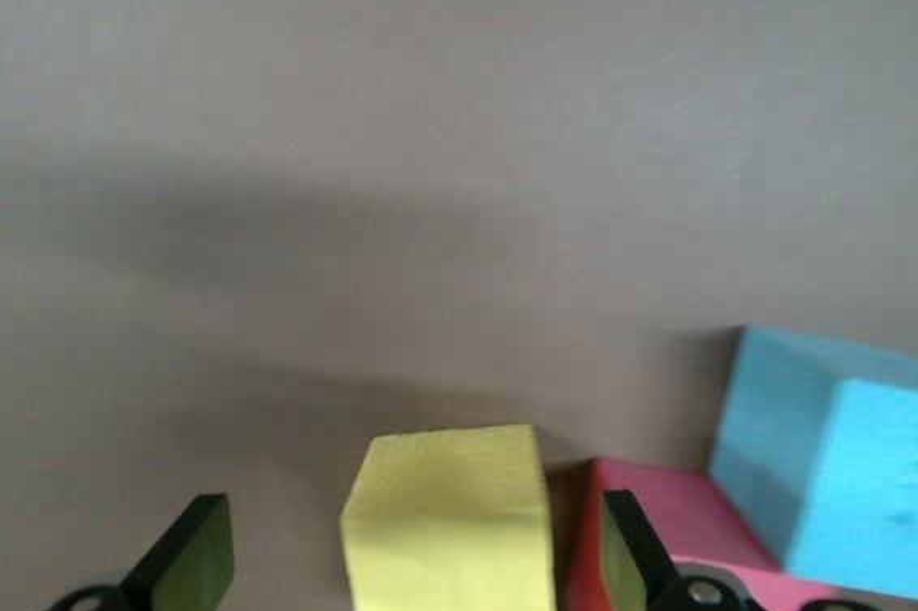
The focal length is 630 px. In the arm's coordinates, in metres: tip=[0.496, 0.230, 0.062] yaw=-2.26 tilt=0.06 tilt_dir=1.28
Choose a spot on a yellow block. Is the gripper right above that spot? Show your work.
Yellow block: at (451, 545)
Going straight down, the gripper lands at: (436, 408)
Gap right in the image ≈ 0.008 m
Gap up in the image ≈ -0.013 m
Image right, in the arm's axes = (cos(yaw), sin(yaw)) = (cos(-2.26), sin(-2.26)) = (-0.636, -0.772)
Image up, in the arm's axes = (-sin(yaw), cos(yaw)) = (0.772, -0.636)
Move = gap right × image right + gap up × image up = 0.008 × (-0.636, -0.772) + (-0.013) × (0.772, -0.636) = (-0.015, 0.002) m
Target = tip + move = (0.496, 0.230) + (-0.015, 0.002) = (0.481, 0.232) m
Length of the move = √((-0.015)² + 0.002²) = 0.015 m
Lined up (within 0.02 m)? 0.015 < 0.02, so yes
